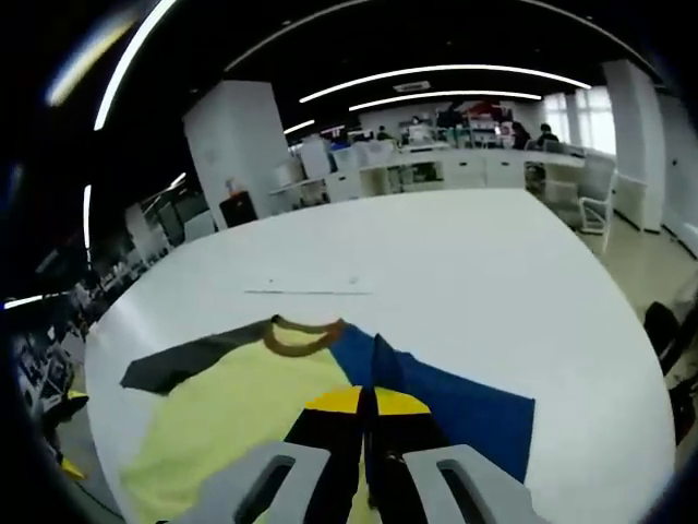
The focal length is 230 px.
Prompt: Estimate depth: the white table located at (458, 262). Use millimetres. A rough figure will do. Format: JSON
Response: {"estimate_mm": 375}

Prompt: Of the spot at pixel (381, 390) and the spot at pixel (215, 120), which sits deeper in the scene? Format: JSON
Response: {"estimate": "spot at pixel (215, 120)"}

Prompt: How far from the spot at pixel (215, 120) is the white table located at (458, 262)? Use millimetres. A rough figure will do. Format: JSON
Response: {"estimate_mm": 3339}

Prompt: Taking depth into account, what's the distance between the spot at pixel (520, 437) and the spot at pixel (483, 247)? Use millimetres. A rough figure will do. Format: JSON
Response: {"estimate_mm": 348}

